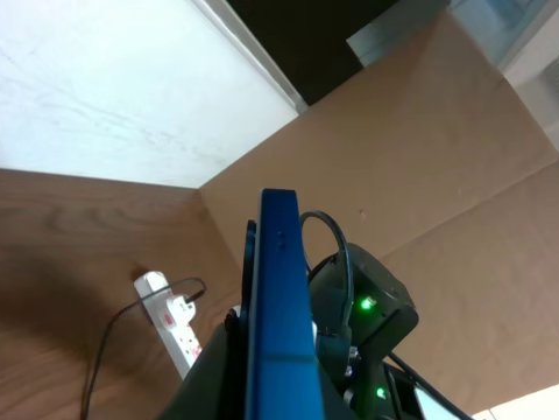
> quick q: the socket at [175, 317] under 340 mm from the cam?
No
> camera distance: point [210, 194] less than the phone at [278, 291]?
No
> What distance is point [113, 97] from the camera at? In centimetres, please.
Roughly 51.4 cm
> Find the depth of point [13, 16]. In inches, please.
Roughly 13.1 in
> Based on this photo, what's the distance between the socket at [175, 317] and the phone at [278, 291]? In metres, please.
Roughly 0.570 m
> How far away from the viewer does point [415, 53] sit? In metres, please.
Roughly 0.857 m
